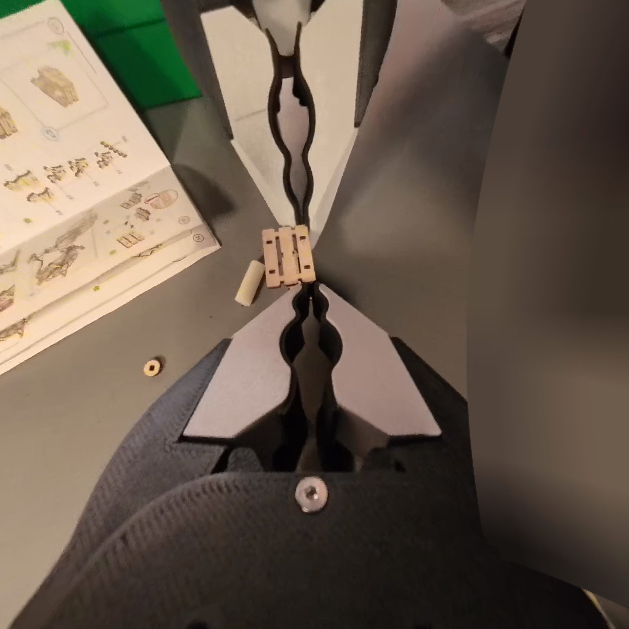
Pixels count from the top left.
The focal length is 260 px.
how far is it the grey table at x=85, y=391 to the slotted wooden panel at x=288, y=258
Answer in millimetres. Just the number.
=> 139
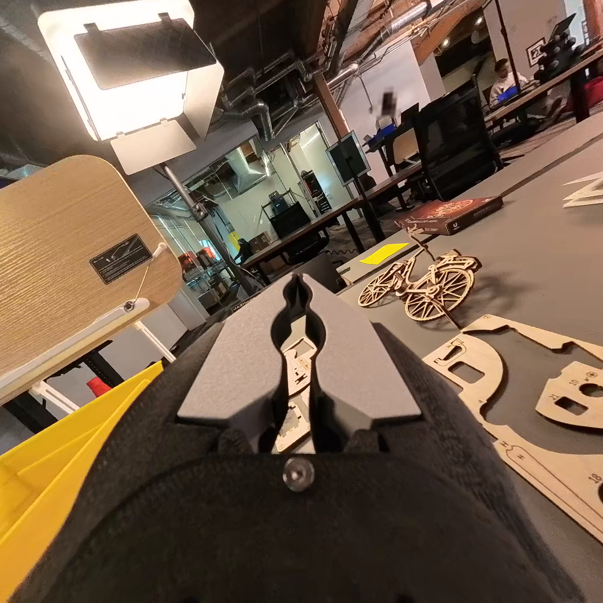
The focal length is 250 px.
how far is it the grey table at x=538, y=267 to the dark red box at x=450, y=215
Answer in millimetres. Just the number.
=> 232
